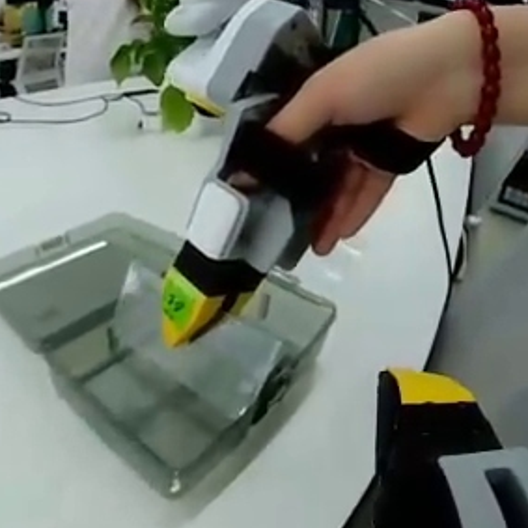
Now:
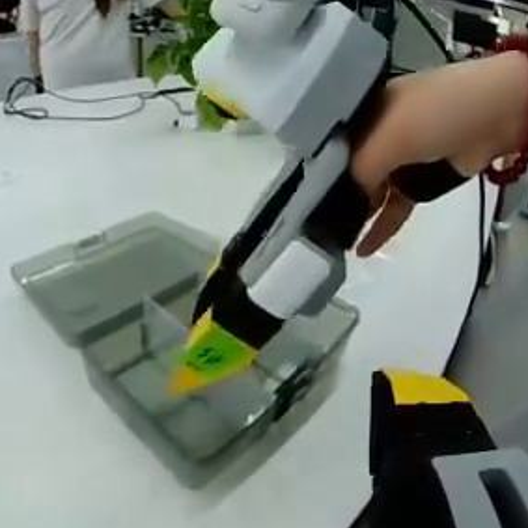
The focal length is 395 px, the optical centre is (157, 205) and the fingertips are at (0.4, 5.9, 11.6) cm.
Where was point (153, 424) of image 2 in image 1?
[125, 432]
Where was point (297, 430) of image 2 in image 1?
[276, 434]
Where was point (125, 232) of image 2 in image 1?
[89, 233]
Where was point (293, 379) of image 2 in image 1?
[270, 380]
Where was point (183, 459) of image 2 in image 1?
[159, 468]
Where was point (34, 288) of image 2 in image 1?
out of view
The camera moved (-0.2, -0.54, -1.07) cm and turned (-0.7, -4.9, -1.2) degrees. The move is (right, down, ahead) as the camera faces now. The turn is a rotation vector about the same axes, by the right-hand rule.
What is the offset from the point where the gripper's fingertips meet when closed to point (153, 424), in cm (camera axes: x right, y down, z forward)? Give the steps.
Match in image 1: (125, 432)
Lens distortion: too large to triangulate
Depth by eye ≈ 17.8 cm
Right of the camera ≈ -0.2 cm
Down from the camera ≈ 11.1 cm
Offset = (right, down, depth) − fingertips = (-0.2, 11.1, 17.8) − (0.4, 5.9, 11.6) = (-0.6, 5.2, 6.2) cm
Between the fingers? no
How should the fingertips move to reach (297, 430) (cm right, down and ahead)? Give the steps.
Match in image 1: (276, 434)
Lens distortion: too large to triangulate
Depth by eye ≈ 21.0 cm
Right of the camera ≈ 8.9 cm
Down from the camera ≈ 14.3 cm
Offset = (right, down, depth) − fingertips = (8.9, 14.3, 21.0) − (0.4, 5.9, 11.6) = (8.5, 8.4, 9.4) cm
Between the fingers? no
